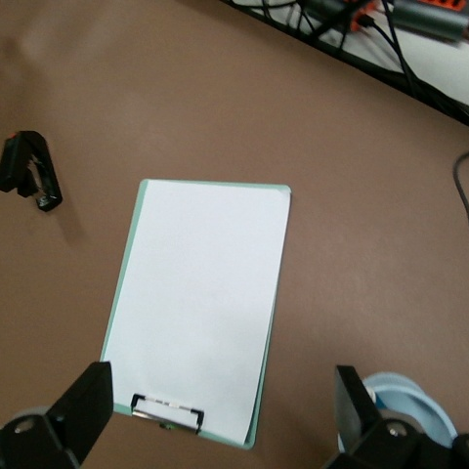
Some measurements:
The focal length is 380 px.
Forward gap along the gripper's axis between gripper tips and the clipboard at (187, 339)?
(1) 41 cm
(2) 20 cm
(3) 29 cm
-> 3
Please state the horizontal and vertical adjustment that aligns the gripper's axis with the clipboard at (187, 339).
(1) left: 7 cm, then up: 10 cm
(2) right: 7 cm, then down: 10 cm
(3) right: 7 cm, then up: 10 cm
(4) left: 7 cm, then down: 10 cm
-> 4
